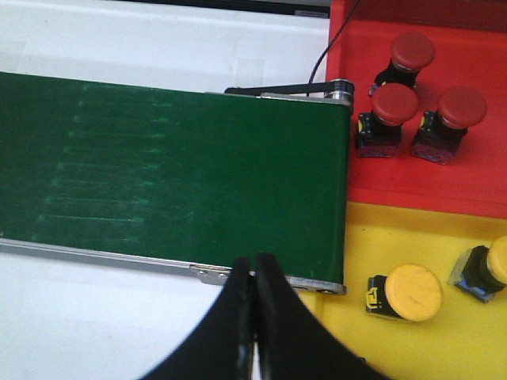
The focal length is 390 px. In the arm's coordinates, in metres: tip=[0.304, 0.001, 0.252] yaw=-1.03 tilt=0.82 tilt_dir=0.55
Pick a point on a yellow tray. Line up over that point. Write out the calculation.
Yellow tray: pixel (460, 344)
Spot straight below the gripper: (265, 345)
Gap right in the image ~ 0.159 m
Gap up in the image ~ -0.002 m
Image right, in the arm's axes = (cos(yaw), sin(yaw)) = (cos(-1.03), sin(-1.03)) = (0.515, -0.857)
Image up, in the arm's axes = (-sin(yaw), cos(yaw)) = (0.857, 0.515)
Move = gap right * image right + gap up * image up = 0.159 * (0.515, -0.857) + (-0.002) * (0.857, 0.515) = (0.080, -0.137) m
Goal = tip + move = (0.304, 0.001) + (0.080, -0.137) = (0.384, -0.136) m
Length of the move = sqrt(0.080**2 + (-0.137)**2) = 0.159 m
Lined up before the move (within 0.02 m)? 0.159 >= 0.02, so no
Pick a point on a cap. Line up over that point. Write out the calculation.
Cap: pixel (413, 286)
Spot straight below the gripper: (265, 345)
Gap right in the image ~ 0.102 m
Gap up in the image ~ 0.030 m
Image right, in the arm's axes = (cos(yaw), sin(yaw)) = (cos(-1.03), sin(-1.03)) = (0.515, -0.857)
Image up, in the arm's axes = (-sin(yaw), cos(yaw)) = (0.857, 0.515)
Move = gap right * image right + gap up * image up = 0.102 * (0.515, -0.857) + 0.030 * (0.857, 0.515) = (0.078, -0.072) m
Goal = tip + move = (0.304, 0.001) + (0.078, -0.072) = (0.382, -0.071) m
Length of the move = sqrt(0.078**2 + (-0.072)**2) = 0.106 m
Lined up before the move (within 0.02 m)? 0.106 >= 0.02, so no
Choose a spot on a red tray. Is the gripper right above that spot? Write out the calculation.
Red tray: pixel (469, 185)
Spot straight below the gripper: (265, 345)
Gap right in the image ~ 0.197 m
Gap up in the image ~ 0.136 m
Image right, in the arm's axes = (cos(yaw), sin(yaw)) = (cos(-1.03), sin(-1.03)) = (0.515, -0.857)
Image up, in the arm's axes = (-sin(yaw), cos(yaw)) = (0.857, 0.515)
Move = gap right * image right + gap up * image up = 0.197 * (0.515, -0.857) + 0.136 * (0.857, 0.515) = (0.218, -0.099) m
Goal = tip + move = (0.304, 0.001) + (0.218, -0.099) = (0.522, -0.098) m
Length of the move = sqrt(0.218**2 + (-0.099)**2) = 0.239 m
Lined up (within 0.02 m)? 0.239 >= 0.02, so no
